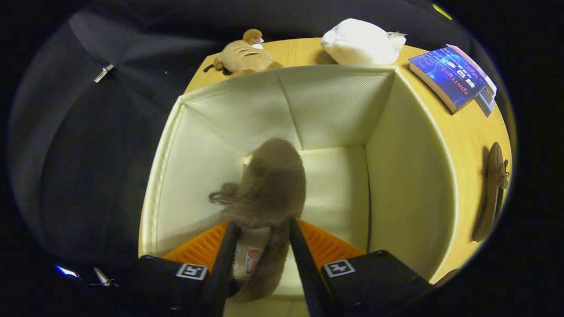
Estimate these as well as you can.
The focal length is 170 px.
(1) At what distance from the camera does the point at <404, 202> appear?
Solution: That's 4.5in.
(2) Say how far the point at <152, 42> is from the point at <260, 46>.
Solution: That's roughly 17.8in.
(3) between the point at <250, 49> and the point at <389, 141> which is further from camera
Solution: I think the point at <250, 49>.
